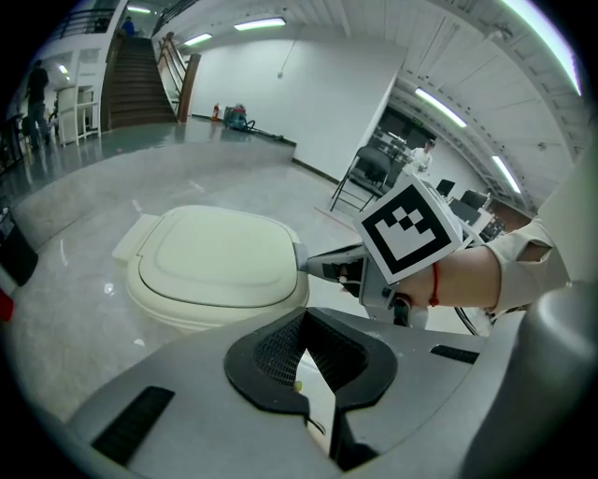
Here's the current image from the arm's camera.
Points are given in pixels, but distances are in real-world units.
The distance of the spot at pixel [293, 217] from the spot at pixel [311, 174] is about 1.64m.
The depth at the spot at pixel [252, 109] is 2.34m.
The range offset of the spot at pixel [270, 110] beyond the spot at pixel [293, 217] is 1.17m.
The spot at pixel [237, 164] sits 1.46m from the camera.
The spot at pixel [318, 119] appears at a camera distance of 2.08m.
